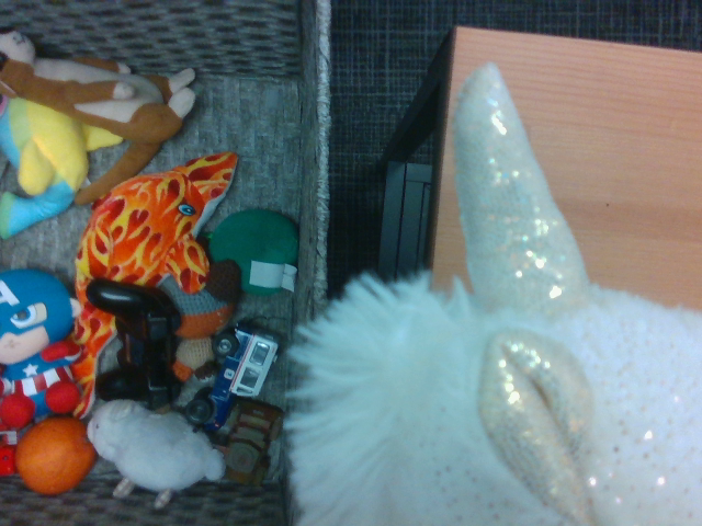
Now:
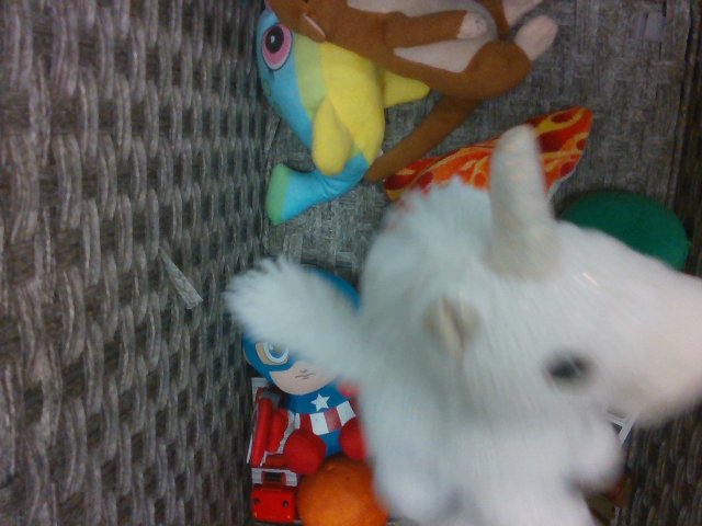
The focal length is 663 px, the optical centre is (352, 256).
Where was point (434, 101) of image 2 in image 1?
[128, 146]
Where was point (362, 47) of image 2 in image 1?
[50, 102]
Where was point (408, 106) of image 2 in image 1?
[110, 150]
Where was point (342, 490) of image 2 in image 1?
[48, 440]
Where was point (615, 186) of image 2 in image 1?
[261, 208]
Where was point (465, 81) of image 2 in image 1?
[132, 129]
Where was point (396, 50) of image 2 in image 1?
[76, 106]
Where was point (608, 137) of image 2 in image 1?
[254, 174]
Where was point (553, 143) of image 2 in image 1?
[204, 174]
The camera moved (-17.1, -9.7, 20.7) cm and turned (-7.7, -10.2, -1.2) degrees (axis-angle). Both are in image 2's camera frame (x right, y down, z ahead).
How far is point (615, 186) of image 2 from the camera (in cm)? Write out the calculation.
Same point in image 1: (261, 208)
Lens distortion: small
Corrected for the turn = (261, 208) rotated by (7.7, 10.2, 1.2) degrees = (381, 117)
Parallax in x = 381 - 615 = -234 px
Pixels from centre = 381 - 352 = 29 px
Depth = (focal length * move right - pixels from centre * move ahead) / parallax = (663 * (-17.1) - 29 * 20.7) / (-234) = (-11337.3 - 600.3) / (-234) = -11937.6 / (-234) = 51.0 cm
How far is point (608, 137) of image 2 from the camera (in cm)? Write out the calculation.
Same point in image 1: (254, 174)
Lens distortion: small
Corrected for the turn = (254, 174) rotated by (7.7, 10.2, 1.2) degrees = (375, 82)
Parallax in x = 375 - 608 = -233 px
Pixels from centre = 375 - 352 = 23 px
Depth = (focal length * move right - pixels from centre * move ahead) / parallax = (663 * (-17.1) - 23 * 20.7) / (-233) = (-11337.3 - 476.1) / (-233) = -11813.4 / (-233) = 50.7 cm
